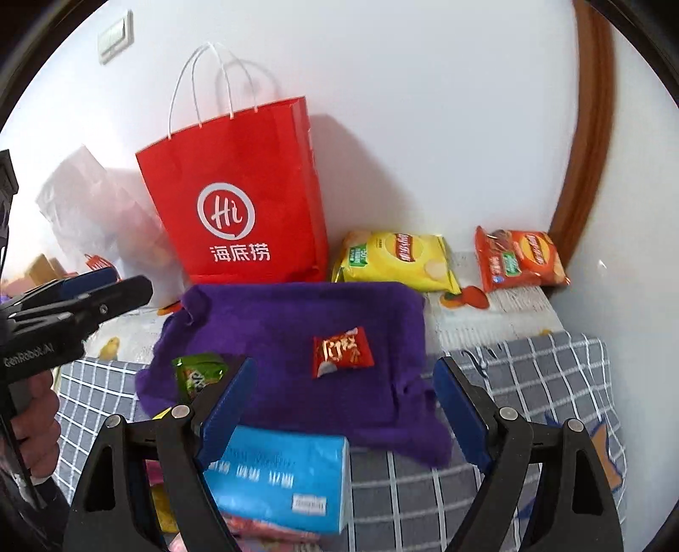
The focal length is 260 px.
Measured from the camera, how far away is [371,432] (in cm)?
20.8

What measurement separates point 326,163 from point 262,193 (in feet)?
0.429

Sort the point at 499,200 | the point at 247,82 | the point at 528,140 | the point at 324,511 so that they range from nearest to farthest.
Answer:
the point at 324,511
the point at 247,82
the point at 528,140
the point at 499,200

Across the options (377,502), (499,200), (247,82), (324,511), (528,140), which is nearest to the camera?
(324,511)

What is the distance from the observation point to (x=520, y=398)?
0.238m

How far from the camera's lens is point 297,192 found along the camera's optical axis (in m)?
0.274

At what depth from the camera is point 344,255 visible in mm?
388

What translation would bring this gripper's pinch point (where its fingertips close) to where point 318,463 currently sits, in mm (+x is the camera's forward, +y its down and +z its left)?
(41, 100, 22)

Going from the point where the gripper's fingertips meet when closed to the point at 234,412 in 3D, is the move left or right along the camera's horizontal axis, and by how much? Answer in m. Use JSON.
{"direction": "left", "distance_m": 0.041}

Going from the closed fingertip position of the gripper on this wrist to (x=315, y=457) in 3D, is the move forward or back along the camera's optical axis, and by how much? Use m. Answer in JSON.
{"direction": "forward", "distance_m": 0.045}

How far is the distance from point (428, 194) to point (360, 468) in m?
0.393

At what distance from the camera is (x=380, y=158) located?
0.353m

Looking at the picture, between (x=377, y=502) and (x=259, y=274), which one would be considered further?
(x=259, y=274)

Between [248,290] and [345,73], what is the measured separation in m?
0.341

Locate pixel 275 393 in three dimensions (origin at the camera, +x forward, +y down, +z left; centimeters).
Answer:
(27.3, 11.9, 7.9)

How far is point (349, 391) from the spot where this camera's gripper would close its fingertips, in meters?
0.161

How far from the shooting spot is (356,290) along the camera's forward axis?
0.357m

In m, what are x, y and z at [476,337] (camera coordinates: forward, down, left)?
(0.317, 0.066, -0.178)

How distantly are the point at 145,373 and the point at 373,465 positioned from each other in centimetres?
29.4

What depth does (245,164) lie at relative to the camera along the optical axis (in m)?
0.250

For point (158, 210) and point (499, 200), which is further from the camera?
point (499, 200)

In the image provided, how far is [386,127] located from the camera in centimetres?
31.8

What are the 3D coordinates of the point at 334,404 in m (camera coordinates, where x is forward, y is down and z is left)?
(0.263, 0.124, 0.011)

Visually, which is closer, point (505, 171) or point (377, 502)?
point (377, 502)

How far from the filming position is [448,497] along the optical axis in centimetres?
17.5

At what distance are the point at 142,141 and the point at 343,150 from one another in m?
0.350

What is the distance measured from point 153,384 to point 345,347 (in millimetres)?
249
